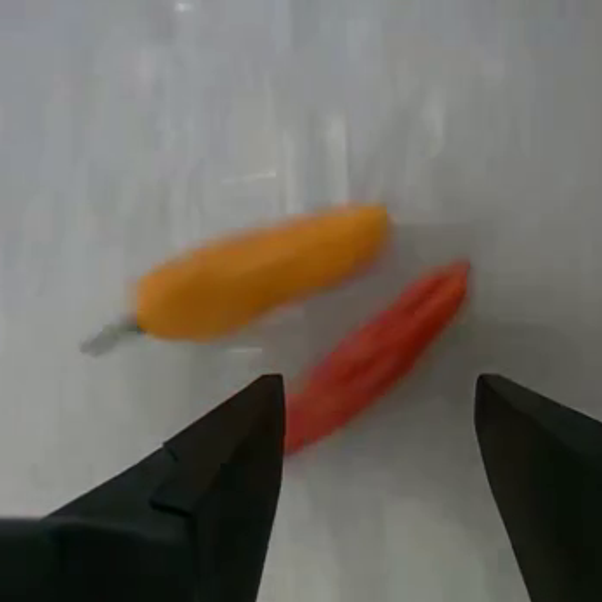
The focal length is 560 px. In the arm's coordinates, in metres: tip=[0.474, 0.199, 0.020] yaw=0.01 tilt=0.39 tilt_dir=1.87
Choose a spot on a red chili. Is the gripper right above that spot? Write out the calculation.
Red chili: pixel (373, 354)
Spot straight below the gripper: (389, 399)
Gap right in the picture ≈ -0.004 m
Gap up in the picture ≈ 0.010 m
Picture right, in the arm's axes = (cos(yaw), sin(yaw)) = (cos(0.01), sin(0.01)) = (1.000, 0.010)
Picture up, in the arm's axes = (-sin(yaw), cos(yaw)) = (-0.010, 1.000)
Move = gap right × picture right + gap up × picture up = -0.004 × (1.000, 0.010) + 0.010 × (-0.010, 1.000) = (-0.004, 0.010) m
New position = tip + move = (0.474, 0.199) + (-0.004, 0.010) = (0.470, 0.209) m
Distance to move = √((-0.004)² + 0.010²) = 0.011 m
Lined up (within 0.02 m)? 0.011 < 0.02, so yes
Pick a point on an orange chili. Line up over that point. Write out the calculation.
Orange chili: pixel (254, 276)
Spot straight below the gripper: (389, 399)
Gap right in the picture ≈ -0.028 m
Gap up in the picture ≈ 0.026 m
Picture right, in the arm's axes = (cos(yaw), sin(yaw)) = (cos(0.01), sin(0.01)) = (1.000, 0.010)
Picture up, in the arm's axes = (-sin(yaw), cos(yaw)) = (-0.010, 1.000)
Move = gap right × picture right + gap up × picture up = -0.028 × (1.000, 0.010) + 0.026 × (-0.010, 1.000) = (-0.028, 0.026) m
New position = tip + move = (0.474, 0.199) + (-0.028, 0.026) = (0.446, 0.225) m
Distance to move = √((-0.028)² + 0.026²) = 0.038 m
Lined up before moving (within 0.02 m)? 0.038 ≥ 0.02, so no
